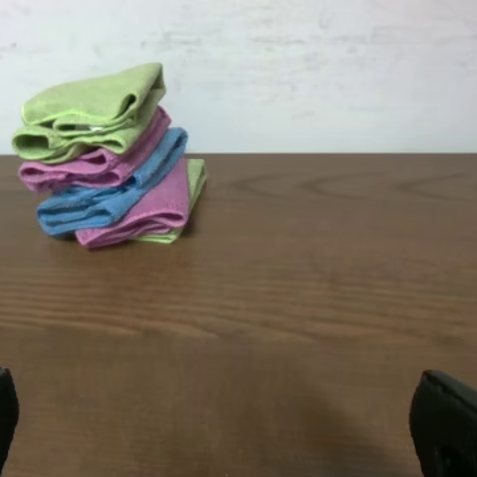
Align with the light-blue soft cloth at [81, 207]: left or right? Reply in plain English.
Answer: Hmm, left.
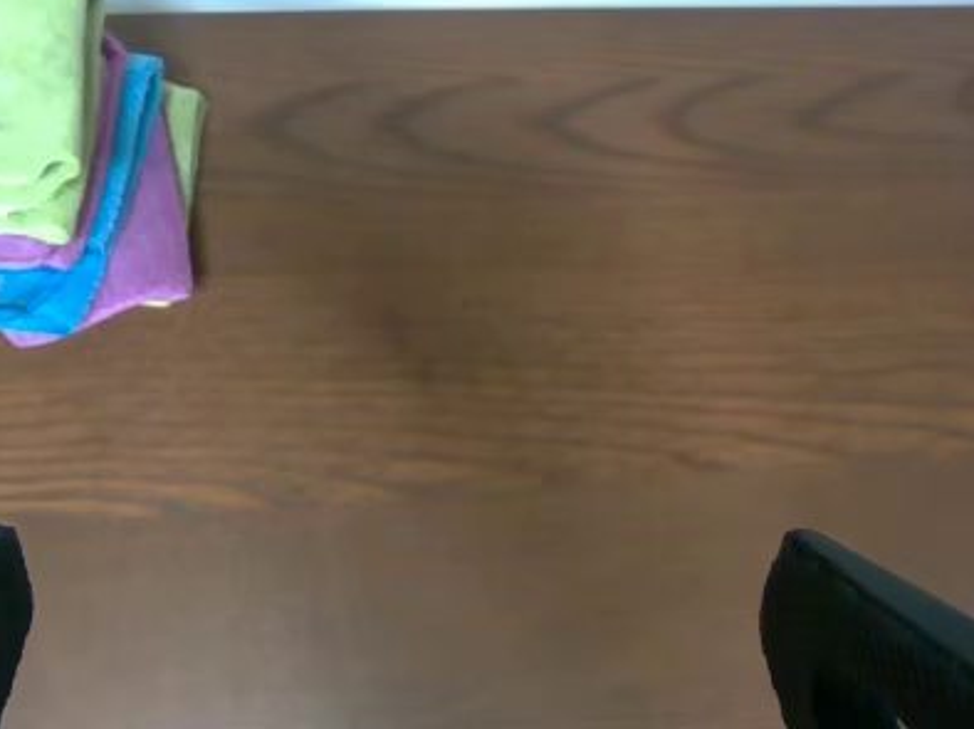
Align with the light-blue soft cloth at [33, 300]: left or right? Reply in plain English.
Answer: Hmm, left.
